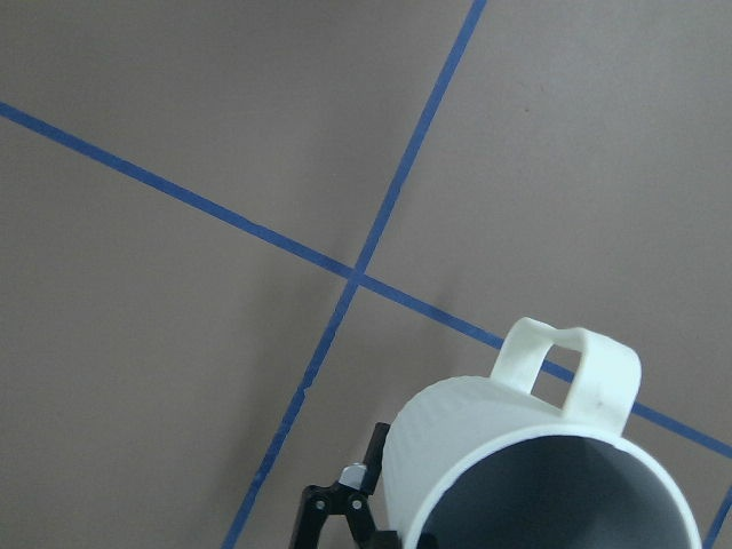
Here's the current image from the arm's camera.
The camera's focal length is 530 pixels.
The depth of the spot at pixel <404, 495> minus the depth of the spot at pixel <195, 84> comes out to -236 millimetres.
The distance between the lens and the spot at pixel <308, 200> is 433 millimetres.
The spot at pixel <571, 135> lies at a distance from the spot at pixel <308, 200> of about 228 millimetres.
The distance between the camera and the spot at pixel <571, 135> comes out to 448 millimetres.
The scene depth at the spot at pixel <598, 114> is 449 millimetres.
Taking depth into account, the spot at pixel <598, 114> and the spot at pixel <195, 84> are 334 millimetres apart.
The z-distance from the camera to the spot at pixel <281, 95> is 427 millimetres.
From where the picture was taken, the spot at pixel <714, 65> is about 455 millimetres away.
